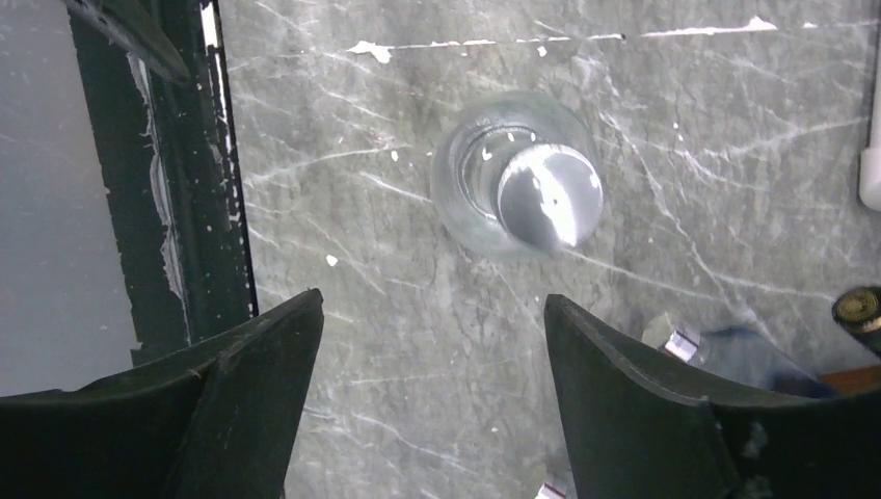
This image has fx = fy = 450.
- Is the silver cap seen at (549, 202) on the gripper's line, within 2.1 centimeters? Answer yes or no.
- no
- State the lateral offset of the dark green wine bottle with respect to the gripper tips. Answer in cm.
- About 22.2 centimeters to the right.
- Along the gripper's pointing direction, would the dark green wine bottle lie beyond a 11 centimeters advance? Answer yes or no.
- no
